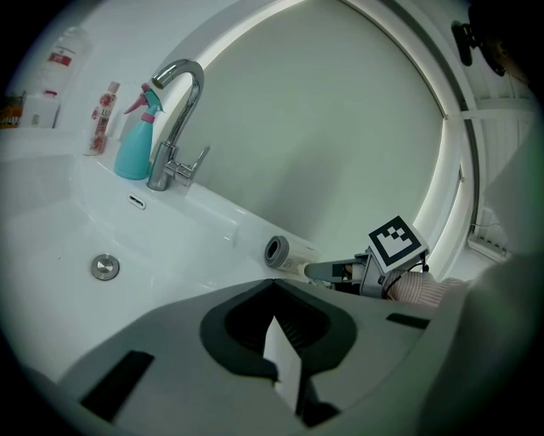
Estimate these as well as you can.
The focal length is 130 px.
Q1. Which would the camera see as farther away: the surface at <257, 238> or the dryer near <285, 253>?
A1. surface at <257, 238>

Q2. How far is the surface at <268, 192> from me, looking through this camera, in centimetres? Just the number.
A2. 48.1

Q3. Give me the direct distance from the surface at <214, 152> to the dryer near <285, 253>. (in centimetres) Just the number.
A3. 41.6

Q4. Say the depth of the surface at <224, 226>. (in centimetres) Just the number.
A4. 31.5

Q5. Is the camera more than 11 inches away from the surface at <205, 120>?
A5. yes

